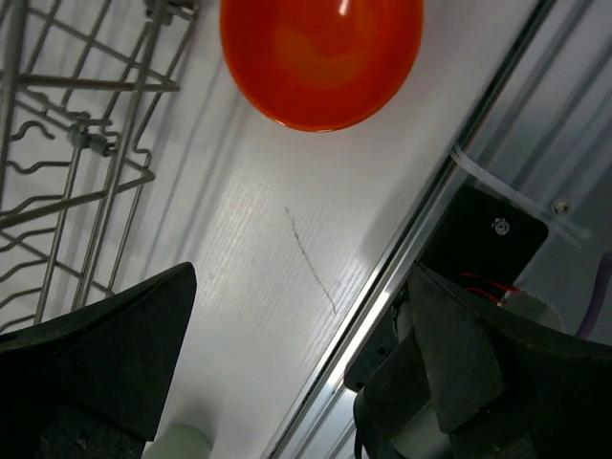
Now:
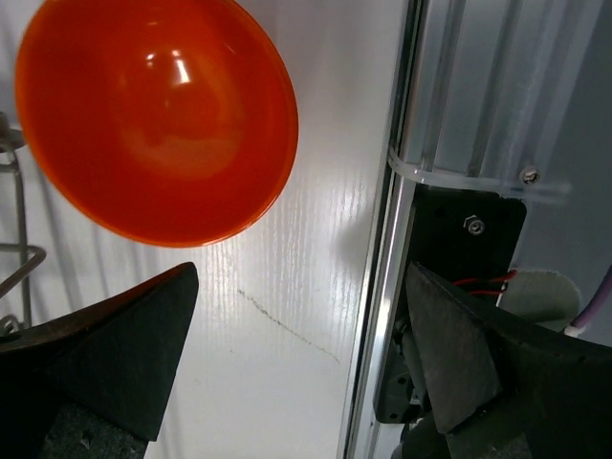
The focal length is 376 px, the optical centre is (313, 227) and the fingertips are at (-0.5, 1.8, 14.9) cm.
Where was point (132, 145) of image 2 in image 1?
[279, 40]
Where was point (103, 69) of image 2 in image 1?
out of view
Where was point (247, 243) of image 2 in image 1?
[312, 169]
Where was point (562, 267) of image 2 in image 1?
[558, 303]
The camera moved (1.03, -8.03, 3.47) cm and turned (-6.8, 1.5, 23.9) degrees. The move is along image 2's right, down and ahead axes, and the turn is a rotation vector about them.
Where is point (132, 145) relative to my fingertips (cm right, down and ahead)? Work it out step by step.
Match in image 1: (279, 40)
Lens distortion: small
With the camera's turn undone = (279, 40) rotated by (6.8, -1.5, -23.9) degrees = (179, 16)
Disparity in y = 16 - 145 = -129 px
Pixels from centre = 16 - 227 = -211 px
Depth = (focal length · move down - pixels from centre · move ahead) / disparity = (376 · (-8.03) - (-211) · 3.47) / (-129) = (-3019.28 - (-732.17)) / (-129) = -2287.11 / (-129) = 17.7 cm
Right of the camera = (x - centre x) · depth / focal length = (132 - 313) · 17.7 / 376 = -8.5 cm
Down from the camera = (y - centre y) · depth / focal length = (145 - 227) · 17.7 / 376 = -3.9 cm
From the fingertips = (right, down, depth) - fingertips = (-8.5, -3.9, 17.7) - (-0.5, 1.8, 14.9) = (-8.0, -5.7, 2.8) cm
Between the fingers? no
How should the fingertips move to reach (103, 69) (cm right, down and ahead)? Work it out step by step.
Match in image 1: out of view, so can't triangulate
Depth ≈ 17.4 cm
Right of the camera = (x - centre x) · depth / focal length = (103 - 313) · 17.4 / 376 = -9.7 cm
Down from the camera = (y - centre y) · depth / focal length = (69 - 227) · 17.4 / 376 = -7.3 cm
From the fingertips = (right, down, depth) - fingertips = (-9.7, -7.3, 17.4) - (-0.5, 1.8, 14.9) = (-9.2, -9.1, 2.5) cm
Between the fingers? no
